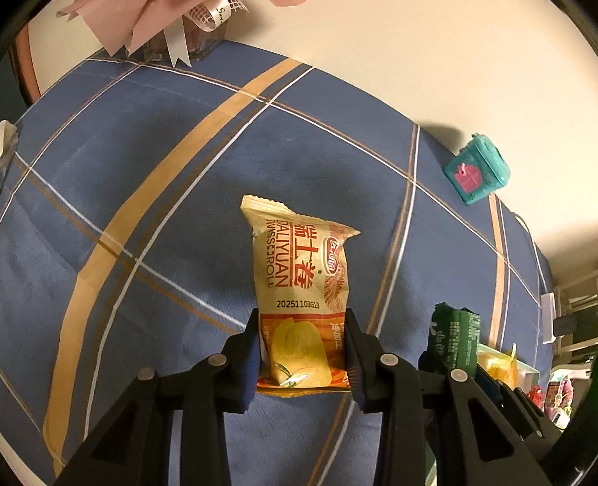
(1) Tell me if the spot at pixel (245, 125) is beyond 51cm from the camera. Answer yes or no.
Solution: no
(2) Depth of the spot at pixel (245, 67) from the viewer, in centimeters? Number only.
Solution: 27.1
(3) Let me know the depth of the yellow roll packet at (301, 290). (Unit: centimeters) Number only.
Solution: 9.9
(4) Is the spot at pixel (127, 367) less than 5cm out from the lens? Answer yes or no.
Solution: no
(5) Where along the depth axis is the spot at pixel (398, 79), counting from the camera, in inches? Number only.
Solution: 11.3
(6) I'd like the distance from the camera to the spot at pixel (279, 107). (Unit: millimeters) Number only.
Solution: 250
